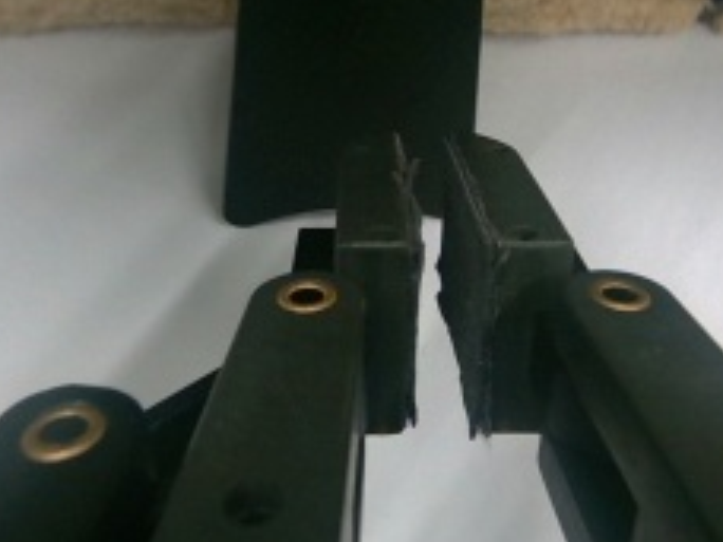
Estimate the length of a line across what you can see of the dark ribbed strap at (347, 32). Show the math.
Physical size ≈ 5.1 cm
Edges: (238, 25), (479, 41)
Size in pixels = √((479 - 238)² + (41 - 25)²) = 242 px
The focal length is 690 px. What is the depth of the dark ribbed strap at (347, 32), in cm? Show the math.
Depth = focal length × physical size / size in pixels = 690 × 5.1 / 242 = 14.5 cm
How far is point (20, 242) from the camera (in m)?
0.146
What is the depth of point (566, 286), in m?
0.079
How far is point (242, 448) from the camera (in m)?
0.058
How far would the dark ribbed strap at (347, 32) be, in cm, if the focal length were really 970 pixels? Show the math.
Depth = focal length × physical size / size in pixels = 970 × 5.1 / 242 = 20.4 cm
